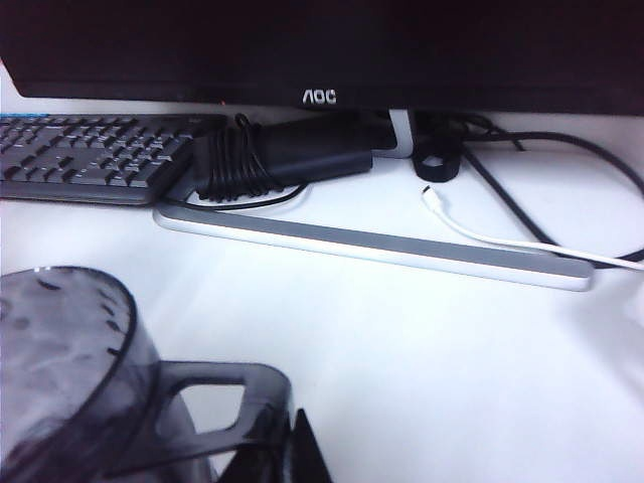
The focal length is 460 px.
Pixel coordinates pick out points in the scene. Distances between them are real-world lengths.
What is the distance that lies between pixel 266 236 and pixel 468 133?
18.9cm

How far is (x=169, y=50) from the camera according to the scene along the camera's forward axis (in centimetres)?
31.2

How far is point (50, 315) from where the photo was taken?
0.341 feet

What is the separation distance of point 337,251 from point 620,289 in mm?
170

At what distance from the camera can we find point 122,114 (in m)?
0.486

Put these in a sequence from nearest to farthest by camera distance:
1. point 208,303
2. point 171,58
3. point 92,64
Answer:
point 208,303 < point 171,58 < point 92,64

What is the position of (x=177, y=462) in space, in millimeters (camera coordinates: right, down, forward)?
(-25, 36, 75)

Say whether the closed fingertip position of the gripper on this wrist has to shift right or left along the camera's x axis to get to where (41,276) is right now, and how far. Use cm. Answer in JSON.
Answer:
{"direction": "left", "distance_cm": 5.7}

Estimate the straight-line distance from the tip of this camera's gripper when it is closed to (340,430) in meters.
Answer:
0.135

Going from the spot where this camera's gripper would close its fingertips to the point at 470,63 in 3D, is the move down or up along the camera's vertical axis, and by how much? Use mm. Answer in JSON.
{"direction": "up", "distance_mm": 135}

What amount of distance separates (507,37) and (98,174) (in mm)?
320

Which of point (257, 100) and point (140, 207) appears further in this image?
point (140, 207)

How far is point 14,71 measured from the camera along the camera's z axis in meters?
0.372

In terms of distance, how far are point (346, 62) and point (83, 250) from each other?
240 millimetres

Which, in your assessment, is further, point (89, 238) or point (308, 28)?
point (89, 238)

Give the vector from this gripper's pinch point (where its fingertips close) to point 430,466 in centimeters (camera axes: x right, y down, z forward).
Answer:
(5.4, 6.2, 10.6)

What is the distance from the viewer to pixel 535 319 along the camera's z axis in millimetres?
256

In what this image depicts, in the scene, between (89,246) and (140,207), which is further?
(140,207)

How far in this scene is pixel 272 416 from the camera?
8.8cm

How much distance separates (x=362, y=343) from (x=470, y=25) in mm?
181

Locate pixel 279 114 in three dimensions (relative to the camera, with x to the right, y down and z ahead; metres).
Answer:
(-0.045, -0.117, 0.425)

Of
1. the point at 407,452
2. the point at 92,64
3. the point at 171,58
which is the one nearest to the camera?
the point at 407,452

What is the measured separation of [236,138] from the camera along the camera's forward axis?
1.262 ft

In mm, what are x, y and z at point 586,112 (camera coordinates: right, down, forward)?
(143, -71, 254)

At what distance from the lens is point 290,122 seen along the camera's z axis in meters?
0.401

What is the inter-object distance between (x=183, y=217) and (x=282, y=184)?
82mm

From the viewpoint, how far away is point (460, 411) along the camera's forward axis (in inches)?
8.65
